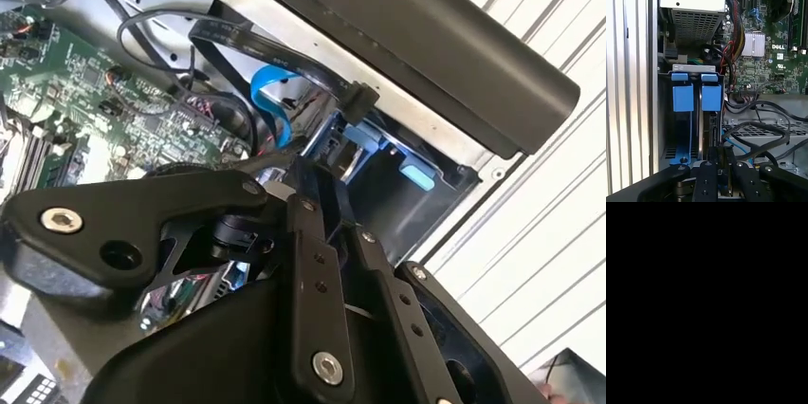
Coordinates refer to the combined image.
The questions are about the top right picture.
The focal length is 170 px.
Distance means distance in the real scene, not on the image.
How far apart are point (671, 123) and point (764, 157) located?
0.560ft

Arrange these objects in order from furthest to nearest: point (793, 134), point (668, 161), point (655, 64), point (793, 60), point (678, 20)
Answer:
point (793, 60) > point (793, 134) > point (668, 161) > point (678, 20) > point (655, 64)

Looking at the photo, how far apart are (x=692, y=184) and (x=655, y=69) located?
10.5 cm

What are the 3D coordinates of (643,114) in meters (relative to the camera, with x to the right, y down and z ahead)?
(-0.120, 0.025, 0.317)

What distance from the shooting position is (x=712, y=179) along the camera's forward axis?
0.296 feet

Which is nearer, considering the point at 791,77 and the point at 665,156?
the point at 665,156

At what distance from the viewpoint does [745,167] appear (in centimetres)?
10.4

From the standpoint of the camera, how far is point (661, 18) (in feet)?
0.57

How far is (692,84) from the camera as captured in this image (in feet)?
0.58

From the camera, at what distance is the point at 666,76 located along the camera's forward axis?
171 millimetres

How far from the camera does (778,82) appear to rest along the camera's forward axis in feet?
1.09

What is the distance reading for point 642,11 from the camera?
0.31 metres

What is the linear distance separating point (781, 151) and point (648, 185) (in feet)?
0.73

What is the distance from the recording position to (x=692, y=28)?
8.08 inches

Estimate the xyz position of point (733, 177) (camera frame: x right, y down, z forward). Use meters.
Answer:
(0.016, 0.049, 0.105)

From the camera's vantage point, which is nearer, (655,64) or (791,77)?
(655,64)

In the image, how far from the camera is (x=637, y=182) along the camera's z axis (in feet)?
0.29

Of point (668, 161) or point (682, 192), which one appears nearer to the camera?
point (682, 192)

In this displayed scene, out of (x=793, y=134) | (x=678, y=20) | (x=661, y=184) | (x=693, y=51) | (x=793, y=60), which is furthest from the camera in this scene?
(x=793, y=60)

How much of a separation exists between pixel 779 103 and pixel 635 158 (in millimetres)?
309

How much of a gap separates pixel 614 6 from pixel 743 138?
0.32 meters

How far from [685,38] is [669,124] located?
154 millimetres

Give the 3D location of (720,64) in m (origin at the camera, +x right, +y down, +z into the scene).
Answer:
(0.020, -0.053, 0.248)
